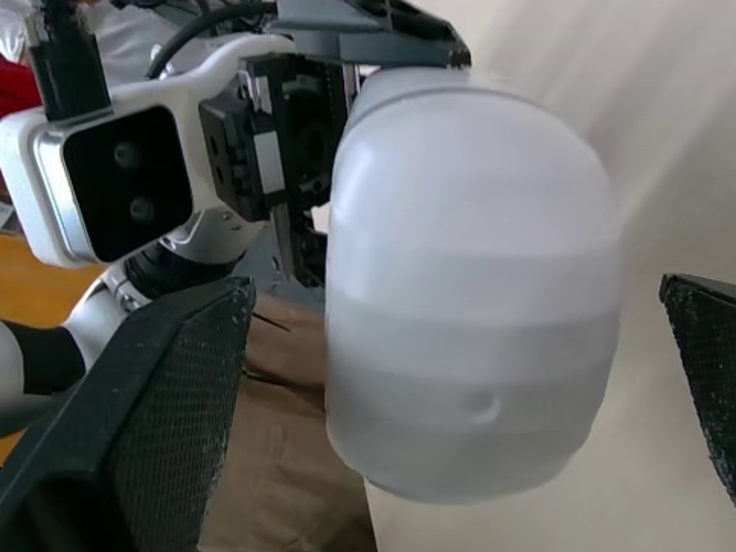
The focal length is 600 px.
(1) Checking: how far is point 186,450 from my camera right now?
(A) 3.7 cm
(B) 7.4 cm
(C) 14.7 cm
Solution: (B)
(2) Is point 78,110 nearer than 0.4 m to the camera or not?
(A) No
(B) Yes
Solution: (B)
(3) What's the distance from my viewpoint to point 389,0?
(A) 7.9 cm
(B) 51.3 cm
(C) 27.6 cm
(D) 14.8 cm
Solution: (D)
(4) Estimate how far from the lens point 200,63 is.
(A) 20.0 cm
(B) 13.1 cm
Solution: (A)
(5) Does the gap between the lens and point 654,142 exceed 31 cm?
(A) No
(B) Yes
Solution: (A)
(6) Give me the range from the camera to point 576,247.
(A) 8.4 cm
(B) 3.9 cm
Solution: (A)
